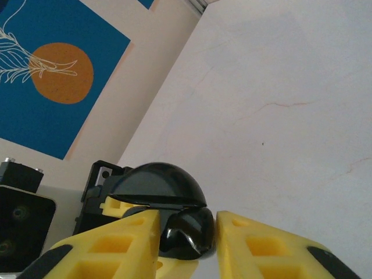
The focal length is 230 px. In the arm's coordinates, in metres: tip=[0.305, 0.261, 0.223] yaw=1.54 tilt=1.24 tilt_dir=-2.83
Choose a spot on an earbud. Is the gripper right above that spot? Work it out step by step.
Earbud: pixel (189, 233)
Where the gripper would land: (188, 221)
Gap right in the image ≈ 0.000 m
Gap up in the image ≈ -0.005 m
Image right, in the arm's axes = (cos(yaw), sin(yaw)) = (cos(1.54), sin(1.54)) = (0.031, 1.000)
Image up, in the arm's axes = (-sin(yaw), cos(yaw)) = (-1.000, 0.031)
Move = gap right · image right + gap up · image up = 0.000 · (0.031, 1.000) + (-0.005) · (-1.000, 0.031) = (0.005, 0.000) m
Goal = tip + move = (0.305, 0.261) + (0.005, 0.000) = (0.310, 0.261) m
Length of the move = √(0.005² + 0.000²) = 0.005 m
Lined up (within 0.02 m)? 0.005 < 0.02, so yes
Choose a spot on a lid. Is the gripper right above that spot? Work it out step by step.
Lid: pixel (158, 183)
Where the gripper would land: (188, 221)
Gap right in the image ≈ -0.003 m
Gap up in the image ≈ 0.012 m
Image right, in the arm's axes = (cos(yaw), sin(yaw)) = (cos(1.54), sin(1.54)) = (0.031, 1.000)
Image up, in the arm's axes = (-sin(yaw), cos(yaw)) = (-1.000, 0.031)
Move = gap right · image right + gap up · image up = -0.003 · (0.031, 1.000) + 0.012 · (-1.000, 0.031) = (-0.012, -0.003) m
Goal = tip + move = (0.305, 0.261) + (-0.012, -0.003) = (0.293, 0.258) m
Length of the move = √((-0.012)² + (-0.003)²) = 0.012 m
Lined up (within 0.02 m)? 0.012 < 0.02, so yes
